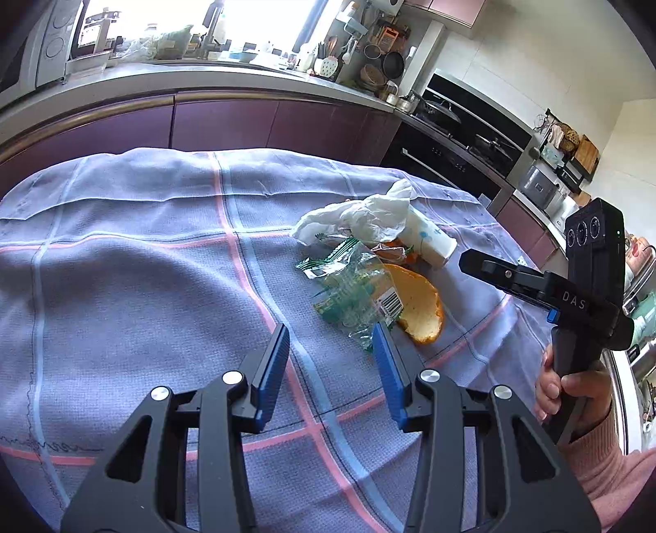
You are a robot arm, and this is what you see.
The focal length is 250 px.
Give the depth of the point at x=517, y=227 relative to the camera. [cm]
125.9 centimetres
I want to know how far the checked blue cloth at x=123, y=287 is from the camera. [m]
0.118 metres
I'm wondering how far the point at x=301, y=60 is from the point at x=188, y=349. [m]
1.738 metres
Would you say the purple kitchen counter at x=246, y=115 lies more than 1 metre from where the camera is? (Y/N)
N
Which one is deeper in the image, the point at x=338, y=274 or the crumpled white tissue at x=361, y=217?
the crumpled white tissue at x=361, y=217
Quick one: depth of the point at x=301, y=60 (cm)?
120.7 centimetres
